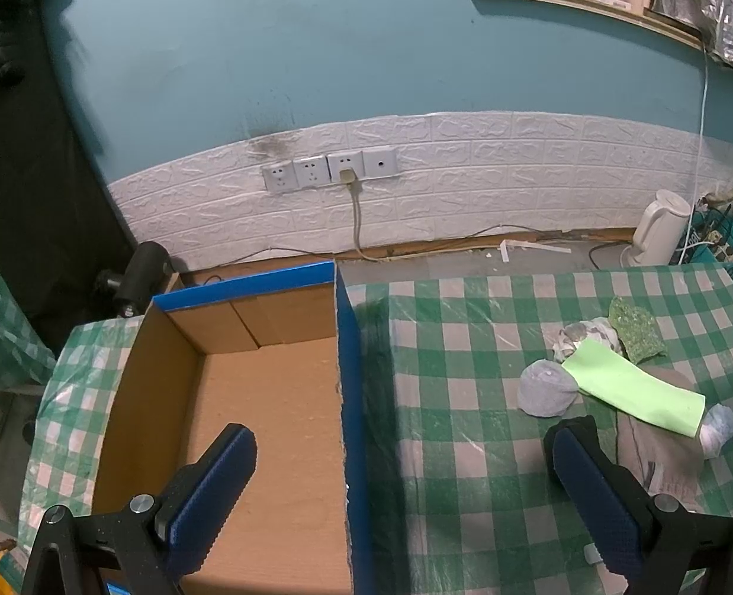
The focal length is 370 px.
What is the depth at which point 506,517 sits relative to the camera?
10.04 inches

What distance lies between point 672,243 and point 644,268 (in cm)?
59.8

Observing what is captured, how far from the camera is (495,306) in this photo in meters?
0.407

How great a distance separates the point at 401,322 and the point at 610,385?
23.6 centimetres

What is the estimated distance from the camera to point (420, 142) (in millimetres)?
808

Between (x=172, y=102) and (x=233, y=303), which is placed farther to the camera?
(x=172, y=102)

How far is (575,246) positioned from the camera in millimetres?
981

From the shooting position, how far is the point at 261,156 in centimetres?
82.9

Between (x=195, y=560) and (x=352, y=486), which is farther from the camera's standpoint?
(x=352, y=486)

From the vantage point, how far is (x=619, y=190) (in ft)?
2.800

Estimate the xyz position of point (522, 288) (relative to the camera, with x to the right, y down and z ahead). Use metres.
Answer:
(0.189, -0.013, 0.414)

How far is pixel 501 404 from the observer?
1.096 ft

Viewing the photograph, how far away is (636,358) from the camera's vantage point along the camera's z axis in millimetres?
309

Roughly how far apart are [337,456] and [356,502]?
0.352ft

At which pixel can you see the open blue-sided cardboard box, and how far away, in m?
[263, 396], 0.381 m

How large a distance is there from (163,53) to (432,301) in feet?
2.668

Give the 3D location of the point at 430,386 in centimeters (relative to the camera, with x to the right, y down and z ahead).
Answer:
(6.2, 8.8, 34.7)

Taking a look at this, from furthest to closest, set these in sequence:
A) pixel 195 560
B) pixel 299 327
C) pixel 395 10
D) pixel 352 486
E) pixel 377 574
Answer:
pixel 395 10, pixel 299 327, pixel 377 574, pixel 352 486, pixel 195 560
